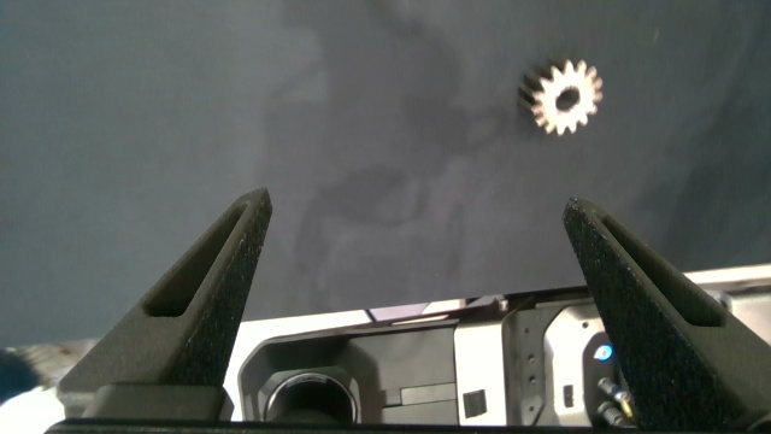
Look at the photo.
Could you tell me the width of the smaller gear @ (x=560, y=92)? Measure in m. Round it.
About 0.04 m
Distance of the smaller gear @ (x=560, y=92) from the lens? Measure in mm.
About 239 mm
